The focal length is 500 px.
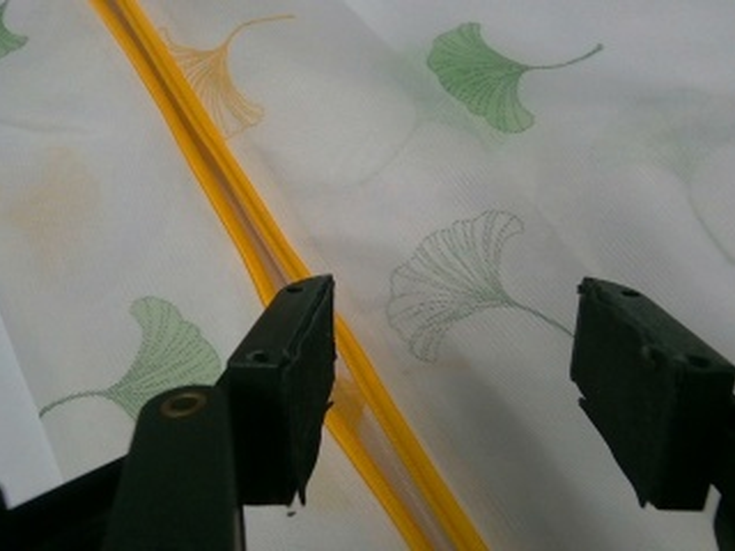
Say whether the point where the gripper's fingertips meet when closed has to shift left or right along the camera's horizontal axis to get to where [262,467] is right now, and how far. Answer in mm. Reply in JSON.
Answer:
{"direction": "left", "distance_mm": 32}

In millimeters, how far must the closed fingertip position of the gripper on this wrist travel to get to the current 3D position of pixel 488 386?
39

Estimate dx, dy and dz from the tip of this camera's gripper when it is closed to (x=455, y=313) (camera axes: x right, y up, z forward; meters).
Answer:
(0.009, -0.005, 0.035)

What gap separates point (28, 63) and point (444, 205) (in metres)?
0.180

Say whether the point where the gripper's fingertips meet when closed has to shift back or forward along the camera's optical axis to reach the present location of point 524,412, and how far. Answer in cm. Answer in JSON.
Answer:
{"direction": "forward", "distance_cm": 2.2}

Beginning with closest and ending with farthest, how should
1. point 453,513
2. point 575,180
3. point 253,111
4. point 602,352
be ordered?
1. point 602,352
2. point 453,513
3. point 575,180
4. point 253,111

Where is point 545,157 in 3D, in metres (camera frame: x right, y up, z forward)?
(0.058, 0.038, 0.158)

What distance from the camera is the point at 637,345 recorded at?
0.074m

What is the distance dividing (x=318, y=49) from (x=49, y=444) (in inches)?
6.23

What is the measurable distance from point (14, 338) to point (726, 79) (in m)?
0.249

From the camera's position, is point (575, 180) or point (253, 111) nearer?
point (575, 180)

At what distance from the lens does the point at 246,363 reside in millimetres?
71

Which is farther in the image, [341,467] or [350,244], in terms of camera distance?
[350,244]

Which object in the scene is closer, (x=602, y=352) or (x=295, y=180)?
(x=602, y=352)

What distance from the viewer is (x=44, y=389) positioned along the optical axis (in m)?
0.161

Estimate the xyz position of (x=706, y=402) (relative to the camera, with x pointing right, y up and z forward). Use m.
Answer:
(0.046, -0.017, 0.064)

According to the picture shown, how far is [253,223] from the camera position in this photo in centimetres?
16.7

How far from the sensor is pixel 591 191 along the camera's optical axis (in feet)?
0.497

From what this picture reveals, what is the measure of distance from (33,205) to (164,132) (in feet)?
0.174

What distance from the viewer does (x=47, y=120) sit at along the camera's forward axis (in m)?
0.198

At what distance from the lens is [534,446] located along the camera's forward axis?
130 millimetres

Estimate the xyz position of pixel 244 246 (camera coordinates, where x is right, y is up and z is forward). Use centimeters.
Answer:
(-3.9, 0.9, 16.5)

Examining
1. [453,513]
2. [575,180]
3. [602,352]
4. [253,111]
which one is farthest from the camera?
[253,111]

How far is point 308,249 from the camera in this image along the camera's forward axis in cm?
16.1

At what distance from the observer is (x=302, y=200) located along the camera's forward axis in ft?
0.548

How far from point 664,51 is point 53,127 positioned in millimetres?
224

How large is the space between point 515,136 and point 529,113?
0.40 inches
